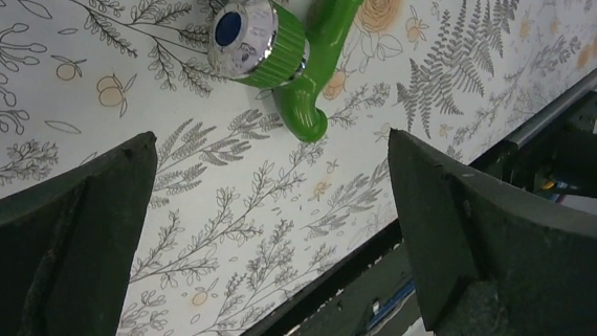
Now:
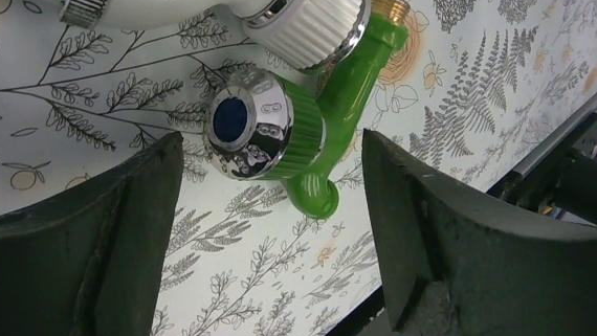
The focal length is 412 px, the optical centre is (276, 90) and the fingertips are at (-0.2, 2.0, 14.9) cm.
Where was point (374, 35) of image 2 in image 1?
out of view
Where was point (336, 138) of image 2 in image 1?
[321, 60]
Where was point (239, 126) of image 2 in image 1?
[234, 32]
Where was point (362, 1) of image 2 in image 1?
out of view
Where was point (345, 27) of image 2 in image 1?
out of view
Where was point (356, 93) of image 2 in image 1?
[338, 24]
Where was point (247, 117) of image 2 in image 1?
[241, 25]
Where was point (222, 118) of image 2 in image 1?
[222, 28]
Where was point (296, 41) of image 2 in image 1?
out of view
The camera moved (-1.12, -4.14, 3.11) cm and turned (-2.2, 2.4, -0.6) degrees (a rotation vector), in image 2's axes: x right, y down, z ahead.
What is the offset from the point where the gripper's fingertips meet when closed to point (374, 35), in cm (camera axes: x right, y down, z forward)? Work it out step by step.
Same point in image 1: out of view, so can't triangulate
Depth by eye ≈ 16.7 cm
Right of the camera = (x − centre x) × depth ÷ focal length = (374 − 276) × 16.7 ÷ 412 = 4.0 cm
Down from the camera = (y − centre y) × depth ÷ focal length = (35 − 90) × 16.7 ÷ 412 = -2.2 cm
Offset = (right, down, depth) − fingertips = (4.0, -2.2, 16.7) − (-0.2, 2.0, 14.9) = (4.2, -4.2, 1.8) cm
Between the fingers? no
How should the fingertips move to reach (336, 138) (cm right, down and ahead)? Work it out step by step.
Same point in image 1: (321, 60)
Lens distortion: small
Without the rotation = (321, 60) rotated by (2.2, -2.4, 0.6) degrees = (304, 45)
Parallax in y = 45 − 138 = -93 px
Pixels from centre = 45 − 90 = -45 px
Depth = (focal length × move down − pixels from centre × move ahead) ÷ parallax = (412 × (-4.14) − (-45) × 3.11) ÷ (-93) = (-1705.68 − (-139.95)) ÷ (-93) = -1565.73 ÷ (-93) = 16.8 cm
Right of the camera = (x − centre x) × depth ÷ focal length = (336 − 276) × 16.8 ÷ 412 = 2.4 cm
Down from the camera = (y − centre y) × depth ÷ focal length = (138 − 90) × 16.8 ÷ 412 = 2.0 cm
Offset = (right, down, depth) − fingertips = (2.4, 2.0, 16.8) − (-0.2, 2.0, 14.9) = (2.6, 0.0, 1.9) cm
Between the fingers? maybe
